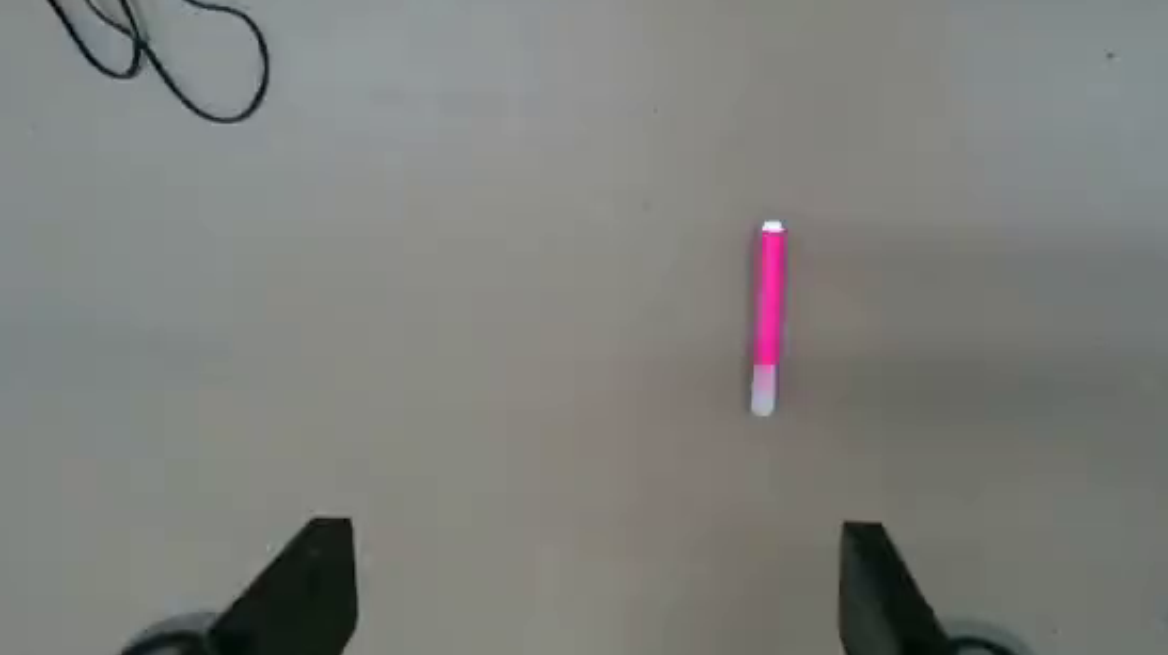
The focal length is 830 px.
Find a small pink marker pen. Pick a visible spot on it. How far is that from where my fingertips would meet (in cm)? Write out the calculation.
Where the fingertips would meet: at (602, 534), depth ≈ 15.6 cm
Small pink marker pen: at (774, 231), depth ≈ 54.6 cm
Forward = object depth − fingertip depth = 54.6 − 15.6 = 39.0 cm
Right of the fingertips ≈ 9.2 cm
Down from the fingertips ≈ -7.3 cm
Straight-line distance = √(forward² + right² + down²) = √(39.0² + 9.2² + (-7.3)²) = 40.7 cm
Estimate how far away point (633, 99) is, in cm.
55.1
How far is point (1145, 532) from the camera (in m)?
0.58
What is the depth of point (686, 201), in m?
0.56
